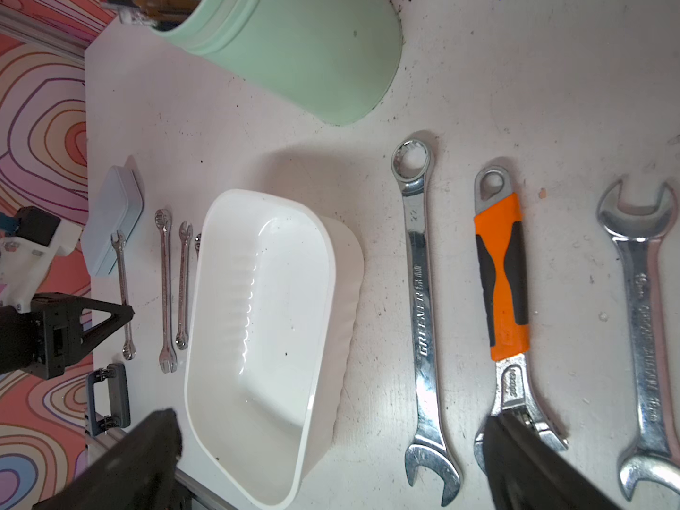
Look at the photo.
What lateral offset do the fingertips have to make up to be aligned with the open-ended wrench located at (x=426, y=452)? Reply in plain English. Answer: My estimate is 6.7 cm right.
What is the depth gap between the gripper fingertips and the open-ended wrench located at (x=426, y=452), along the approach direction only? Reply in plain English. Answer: 9.5 cm forward.
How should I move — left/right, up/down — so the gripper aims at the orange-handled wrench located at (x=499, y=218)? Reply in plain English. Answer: The offset is 10.5 cm right and 1.1 cm up.
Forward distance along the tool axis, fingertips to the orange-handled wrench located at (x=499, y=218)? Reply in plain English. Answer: About 13.8 cm.
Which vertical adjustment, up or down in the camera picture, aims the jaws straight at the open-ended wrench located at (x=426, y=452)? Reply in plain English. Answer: Direction: down.
